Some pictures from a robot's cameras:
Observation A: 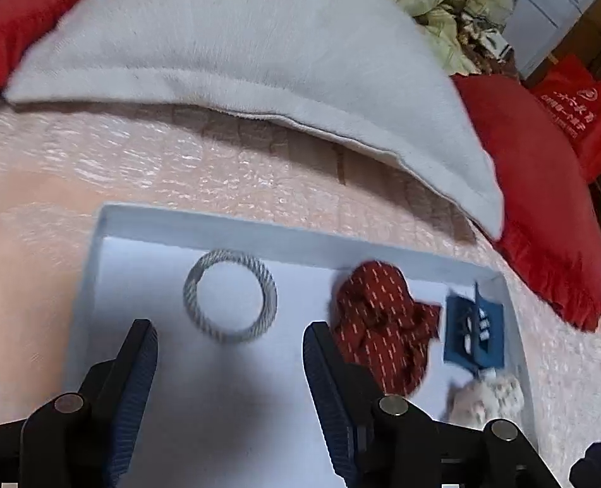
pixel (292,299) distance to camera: 248 mm
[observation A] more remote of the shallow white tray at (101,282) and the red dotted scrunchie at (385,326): The red dotted scrunchie
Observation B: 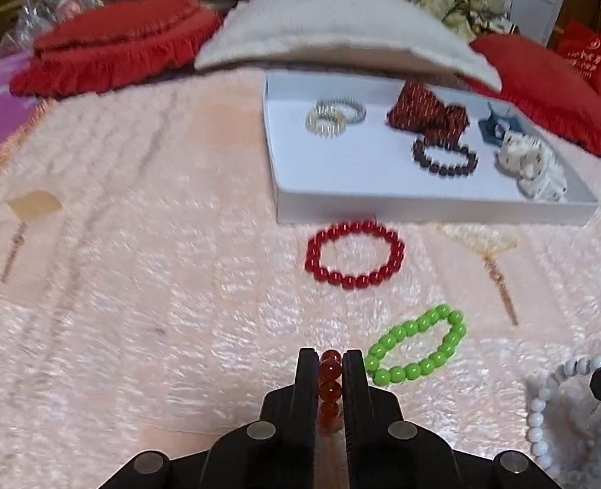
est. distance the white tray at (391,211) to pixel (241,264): 115 mm
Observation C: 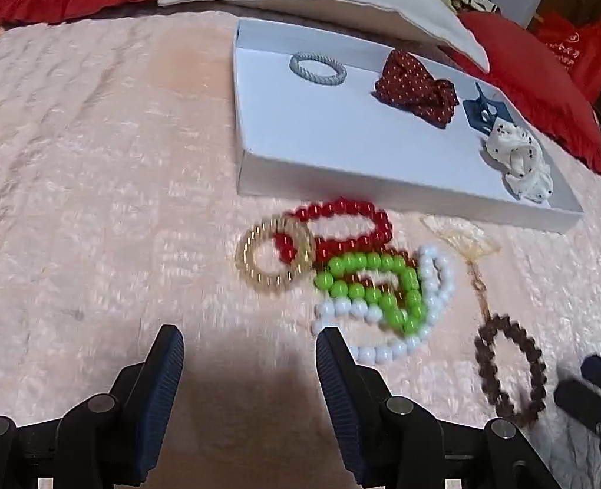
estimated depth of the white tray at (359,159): 260 mm
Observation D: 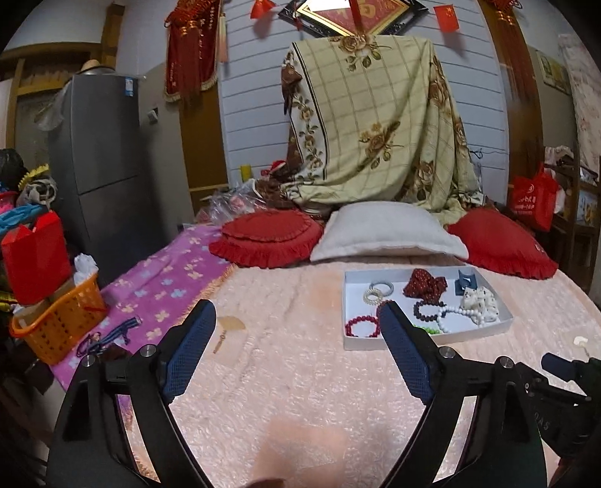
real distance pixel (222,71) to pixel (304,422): 1674 mm
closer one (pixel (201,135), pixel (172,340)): Pixel (172,340)
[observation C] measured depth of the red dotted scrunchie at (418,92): 302 mm
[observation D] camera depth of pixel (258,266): 639 mm
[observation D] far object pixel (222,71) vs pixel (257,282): Pixel (222,71)
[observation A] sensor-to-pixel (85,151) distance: 224 mm
